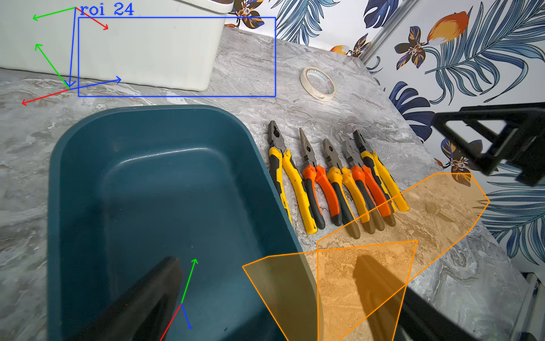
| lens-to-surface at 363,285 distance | 8.7 cm. |
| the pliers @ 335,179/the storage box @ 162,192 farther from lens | The pliers. |
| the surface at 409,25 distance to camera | 62.2 cm. |
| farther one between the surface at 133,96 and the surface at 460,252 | The surface at 460,252. |
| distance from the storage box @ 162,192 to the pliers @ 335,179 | 24.8 cm. |
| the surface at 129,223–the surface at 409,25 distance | 88.0 cm. |
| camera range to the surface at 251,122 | 32.3 cm. |
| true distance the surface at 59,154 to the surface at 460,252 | 61.0 cm. |
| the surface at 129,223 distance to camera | 18.2 cm. |
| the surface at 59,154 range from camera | 13.7 cm. |
